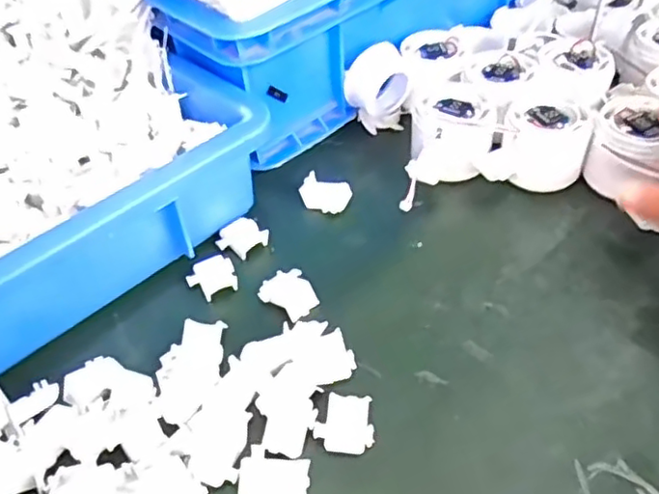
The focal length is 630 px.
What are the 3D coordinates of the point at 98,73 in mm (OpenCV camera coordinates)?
(-162, -121, 443)

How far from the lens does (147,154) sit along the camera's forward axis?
1.362ft

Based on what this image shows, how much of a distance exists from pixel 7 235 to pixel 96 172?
68mm

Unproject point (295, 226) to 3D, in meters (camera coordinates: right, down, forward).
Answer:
(-0.024, -0.014, 0.441)

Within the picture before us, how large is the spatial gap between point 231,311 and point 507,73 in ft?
0.887

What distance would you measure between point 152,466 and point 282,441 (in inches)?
2.59

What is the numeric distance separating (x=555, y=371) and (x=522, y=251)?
9.2cm

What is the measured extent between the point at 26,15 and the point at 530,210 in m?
0.368

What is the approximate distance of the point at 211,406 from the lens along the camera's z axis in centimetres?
34.3

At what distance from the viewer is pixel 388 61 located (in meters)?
0.490

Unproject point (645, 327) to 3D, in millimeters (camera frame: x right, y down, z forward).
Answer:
(184, 47, 369)

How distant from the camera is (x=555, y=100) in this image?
0.448 meters

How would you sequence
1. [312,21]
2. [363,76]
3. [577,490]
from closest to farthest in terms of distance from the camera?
[577,490]
[312,21]
[363,76]

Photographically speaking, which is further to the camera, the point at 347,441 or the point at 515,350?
the point at 515,350

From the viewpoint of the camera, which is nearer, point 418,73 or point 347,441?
point 347,441

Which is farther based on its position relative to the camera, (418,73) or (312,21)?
(418,73)

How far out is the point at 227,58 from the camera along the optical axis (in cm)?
40.9

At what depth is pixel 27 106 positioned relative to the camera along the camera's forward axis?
0.420 m

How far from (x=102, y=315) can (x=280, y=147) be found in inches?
6.94

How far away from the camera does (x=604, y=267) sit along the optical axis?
0.403 metres

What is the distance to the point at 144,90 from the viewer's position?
445 mm

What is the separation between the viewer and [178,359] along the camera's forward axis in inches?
14.29

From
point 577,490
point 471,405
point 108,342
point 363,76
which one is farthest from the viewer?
point 363,76
